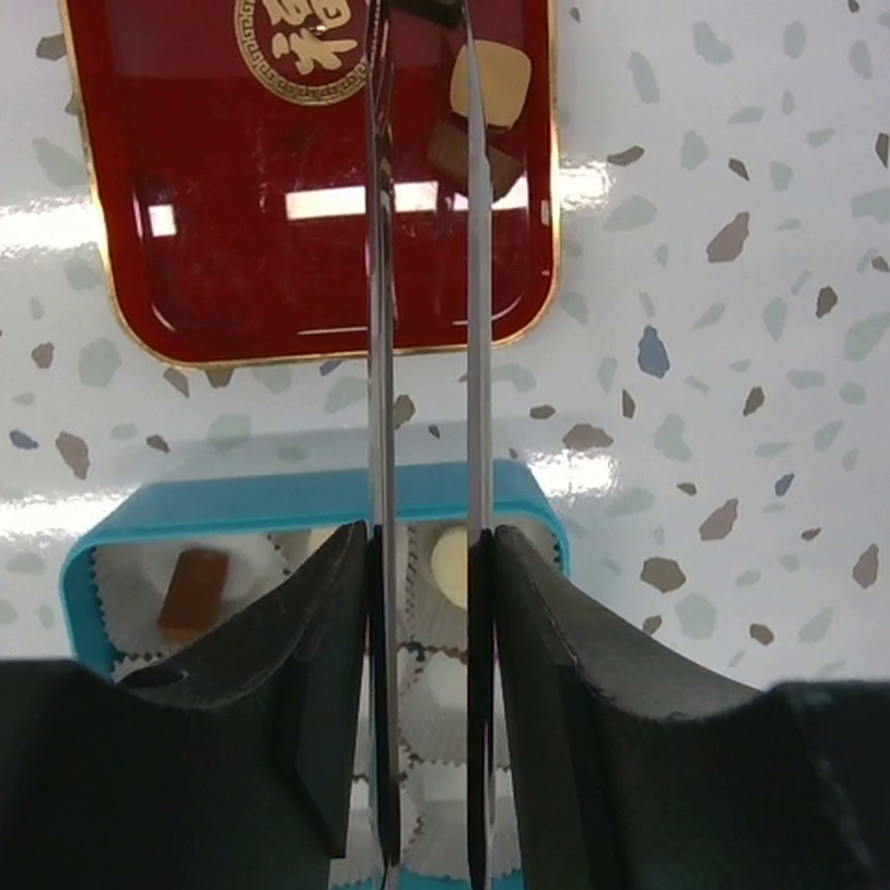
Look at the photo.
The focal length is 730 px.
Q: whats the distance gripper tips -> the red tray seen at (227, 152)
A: Approximately 19.7 cm.
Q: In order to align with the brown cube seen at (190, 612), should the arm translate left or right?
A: Looks like left.
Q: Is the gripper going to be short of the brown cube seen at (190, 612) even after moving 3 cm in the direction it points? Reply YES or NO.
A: YES
